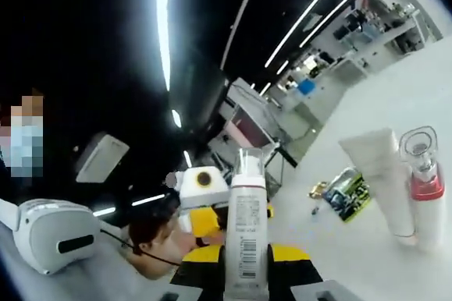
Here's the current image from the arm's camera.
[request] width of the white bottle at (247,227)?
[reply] Approx. 3 cm.
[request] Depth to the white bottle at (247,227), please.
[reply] Approx. 11 cm.
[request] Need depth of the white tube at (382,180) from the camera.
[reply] Approx. 12 cm.
